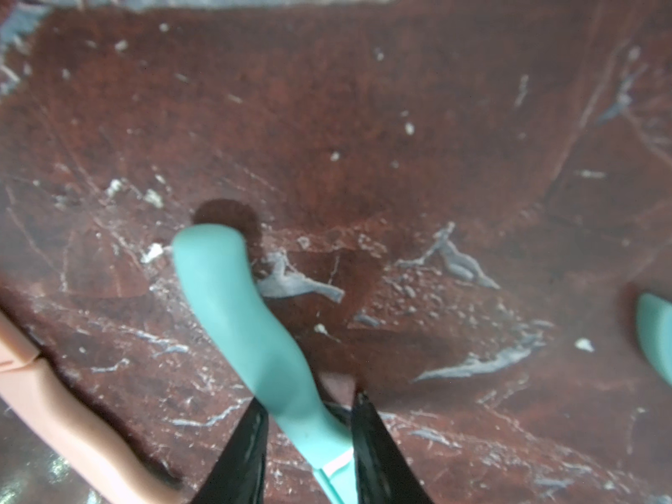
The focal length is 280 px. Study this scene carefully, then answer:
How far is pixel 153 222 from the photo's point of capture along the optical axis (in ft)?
0.230

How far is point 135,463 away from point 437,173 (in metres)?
0.145

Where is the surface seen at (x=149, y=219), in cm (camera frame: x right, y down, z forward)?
(-4.9, -0.8, 7.0)

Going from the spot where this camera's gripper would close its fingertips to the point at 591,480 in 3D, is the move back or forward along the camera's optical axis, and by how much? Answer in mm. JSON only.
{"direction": "forward", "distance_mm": 19}

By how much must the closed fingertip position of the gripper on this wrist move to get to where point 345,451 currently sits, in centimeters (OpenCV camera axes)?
(1.2, 1.6, 0.5)

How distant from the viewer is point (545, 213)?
0.072 metres

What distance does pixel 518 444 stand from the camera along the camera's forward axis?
0.107 m

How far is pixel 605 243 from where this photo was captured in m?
0.076

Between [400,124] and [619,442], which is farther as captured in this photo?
[619,442]

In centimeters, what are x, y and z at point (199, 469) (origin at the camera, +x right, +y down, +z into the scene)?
(-5.8, 8.5, 11.5)

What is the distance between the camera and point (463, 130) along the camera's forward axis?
0.209 feet

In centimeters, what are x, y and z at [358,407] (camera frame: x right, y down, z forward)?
(0.6, 4.5, 9.0)

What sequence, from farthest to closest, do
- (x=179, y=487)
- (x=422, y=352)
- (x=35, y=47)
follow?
(x=179, y=487) > (x=422, y=352) > (x=35, y=47)

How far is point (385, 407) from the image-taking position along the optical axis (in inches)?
3.90

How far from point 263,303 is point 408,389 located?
55 millimetres

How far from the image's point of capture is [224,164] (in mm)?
65

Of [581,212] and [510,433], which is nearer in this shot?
[581,212]

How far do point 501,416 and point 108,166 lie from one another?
13.6cm

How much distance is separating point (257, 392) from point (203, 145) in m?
0.065

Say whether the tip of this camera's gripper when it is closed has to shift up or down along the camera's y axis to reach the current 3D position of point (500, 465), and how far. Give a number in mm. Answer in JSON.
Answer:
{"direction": "down", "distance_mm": 24}

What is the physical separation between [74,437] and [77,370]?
0.90 inches

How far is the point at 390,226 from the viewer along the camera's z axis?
0.072 metres

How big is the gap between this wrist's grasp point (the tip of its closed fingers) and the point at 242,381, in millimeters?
24

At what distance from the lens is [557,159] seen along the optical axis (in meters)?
0.067

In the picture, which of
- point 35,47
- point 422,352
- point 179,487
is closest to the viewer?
point 35,47

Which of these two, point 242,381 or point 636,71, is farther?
point 242,381
